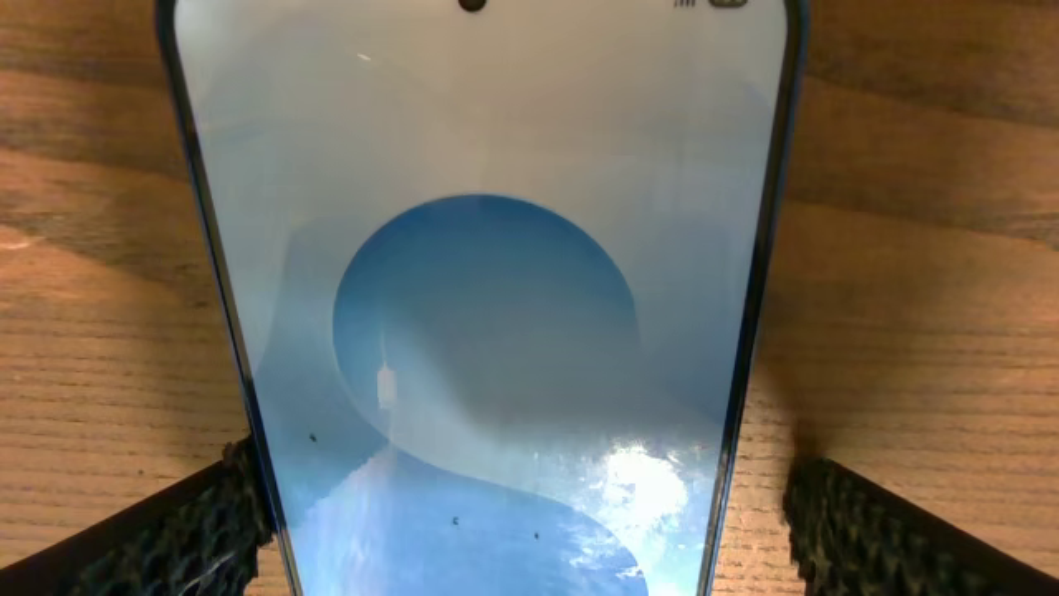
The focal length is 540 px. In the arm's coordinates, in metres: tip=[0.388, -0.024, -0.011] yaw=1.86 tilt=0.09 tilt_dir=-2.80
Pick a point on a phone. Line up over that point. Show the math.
Phone: at (487, 168)
Spot straight below the gripper: (528, 489)
Error right in the image ≈ -0.006 m
Error up in the image ≈ 0.057 m
Image right, in the arm's axes = (cos(yaw), sin(yaw)) = (cos(1.86), sin(1.86)) = (-0.285, 0.958)
Image up, in the arm's axes = (-sin(yaw), cos(yaw)) = (-0.958, -0.285)
Move = error right * image right + error up * image up = -0.006 * (-0.285, 0.958) + 0.057 * (-0.958, -0.285) = (-0.053, -0.022) m
New position = tip + move = (0.388, -0.024) + (-0.053, -0.022) = (0.335, -0.046) m
Length of the move = sqrt((-0.053)^2 + (-0.022)^2) = 0.057 m
Already lined up (within 0.02 m)? 0.057 >= 0.02, so no
